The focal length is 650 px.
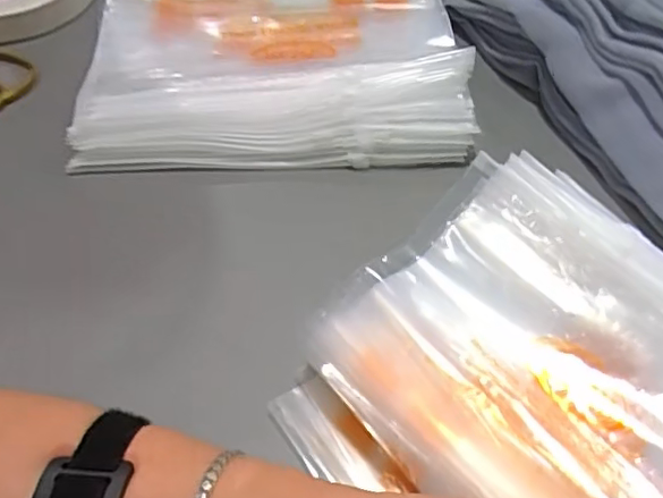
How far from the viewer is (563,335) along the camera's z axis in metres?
0.384

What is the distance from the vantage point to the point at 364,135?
1.651ft

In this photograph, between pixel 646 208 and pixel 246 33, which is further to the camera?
pixel 246 33

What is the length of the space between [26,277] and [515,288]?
324 mm

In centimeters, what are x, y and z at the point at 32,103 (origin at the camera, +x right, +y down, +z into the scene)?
(-23.4, -11.3, 56.6)

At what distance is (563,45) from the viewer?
51.2 cm

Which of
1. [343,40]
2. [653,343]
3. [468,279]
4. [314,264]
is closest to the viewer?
[653,343]

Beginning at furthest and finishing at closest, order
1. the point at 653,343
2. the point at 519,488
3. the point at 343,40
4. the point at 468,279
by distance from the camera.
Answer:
the point at 343,40
the point at 468,279
the point at 653,343
the point at 519,488

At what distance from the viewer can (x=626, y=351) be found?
0.368m

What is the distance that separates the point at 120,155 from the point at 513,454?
1.156 ft

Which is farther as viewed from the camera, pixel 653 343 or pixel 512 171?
pixel 512 171

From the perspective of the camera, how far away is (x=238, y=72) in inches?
21.59

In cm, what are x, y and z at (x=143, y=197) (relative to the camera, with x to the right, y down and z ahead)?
(-13.4, -3.6, 50.4)

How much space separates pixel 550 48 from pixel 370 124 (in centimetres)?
16.2

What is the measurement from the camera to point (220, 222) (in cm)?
48.9

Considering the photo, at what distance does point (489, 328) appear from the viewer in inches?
15.34

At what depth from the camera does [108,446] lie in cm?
30.6

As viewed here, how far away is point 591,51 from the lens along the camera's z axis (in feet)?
1.617

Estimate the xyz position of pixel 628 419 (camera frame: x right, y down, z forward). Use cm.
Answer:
(17.1, 9.8, 35.3)

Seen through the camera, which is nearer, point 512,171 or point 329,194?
point 512,171

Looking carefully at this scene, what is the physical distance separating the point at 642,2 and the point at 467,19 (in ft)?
0.527

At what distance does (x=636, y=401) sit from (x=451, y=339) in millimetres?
113

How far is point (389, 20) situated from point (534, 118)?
16.2cm
